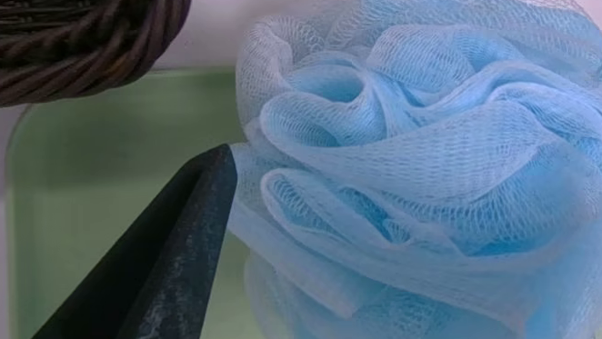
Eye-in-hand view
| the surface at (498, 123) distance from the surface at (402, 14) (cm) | 4.4 |
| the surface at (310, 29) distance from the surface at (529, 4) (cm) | 6.4 |
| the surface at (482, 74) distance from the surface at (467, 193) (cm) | 3.2 |
